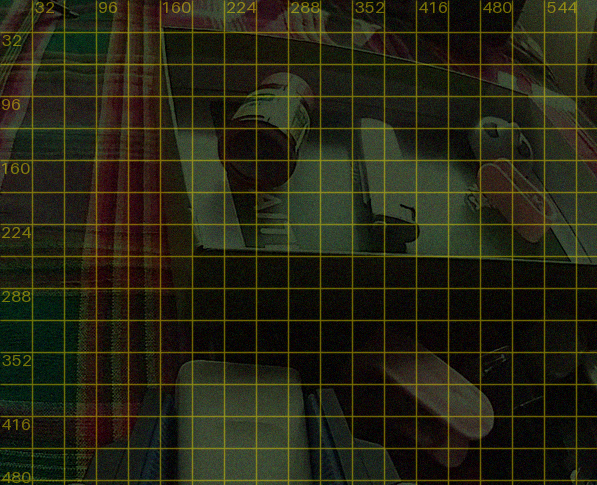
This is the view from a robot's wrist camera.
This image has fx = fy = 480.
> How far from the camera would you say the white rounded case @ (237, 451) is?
From where the picture was taken, the white rounded case @ (237, 451) is about 10.2 centimeters away.
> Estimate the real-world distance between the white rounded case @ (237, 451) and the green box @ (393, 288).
The distance from the white rounded case @ (237, 451) to the green box @ (393, 288) is 7.3 centimeters.
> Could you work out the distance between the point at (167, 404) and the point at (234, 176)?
The 3D distance between the point at (167, 404) and the point at (234, 176) comes to 10.5 centimeters.
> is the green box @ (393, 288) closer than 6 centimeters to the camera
No.
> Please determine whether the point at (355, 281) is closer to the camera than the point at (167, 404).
No.
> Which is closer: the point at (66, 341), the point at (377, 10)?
Of the point at (66, 341) and the point at (377, 10), the camera is closer to the point at (66, 341).
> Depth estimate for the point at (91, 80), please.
The distance between the camera and the point at (91, 80) comes out to 22.0 centimeters.
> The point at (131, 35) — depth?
The distance between the camera and the point at (131, 35) comes out to 26.4 centimeters.
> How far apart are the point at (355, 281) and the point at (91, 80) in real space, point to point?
From the point at (355, 281) to the point at (91, 80) it is 17.2 centimeters.
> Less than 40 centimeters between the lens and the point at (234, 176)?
Yes.
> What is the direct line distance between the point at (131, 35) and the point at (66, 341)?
As the crow flies, the point at (131, 35) to the point at (66, 341) is 21.0 centimeters.
